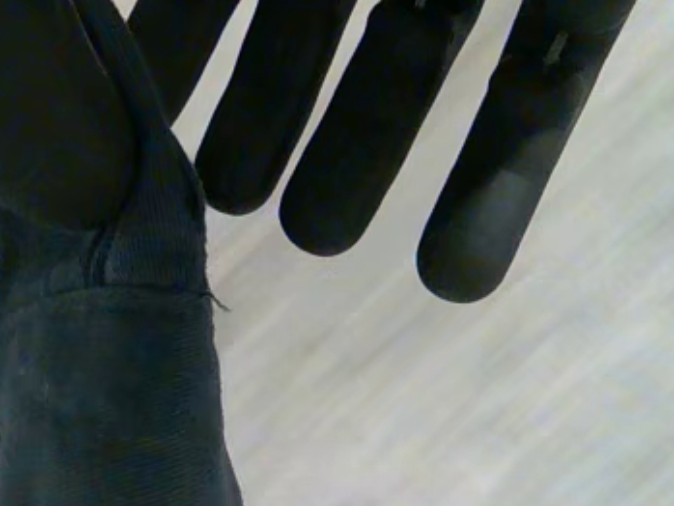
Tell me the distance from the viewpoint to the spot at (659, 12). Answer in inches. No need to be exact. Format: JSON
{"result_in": 21}

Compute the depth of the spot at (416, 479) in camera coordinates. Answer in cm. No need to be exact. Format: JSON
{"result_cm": 55}

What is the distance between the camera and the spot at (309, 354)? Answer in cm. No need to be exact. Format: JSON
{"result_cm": 58}

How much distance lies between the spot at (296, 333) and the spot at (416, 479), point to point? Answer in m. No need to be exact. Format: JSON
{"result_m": 0.14}

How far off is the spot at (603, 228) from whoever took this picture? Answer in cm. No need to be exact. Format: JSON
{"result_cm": 54}

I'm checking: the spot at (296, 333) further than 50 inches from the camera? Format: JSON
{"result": false}

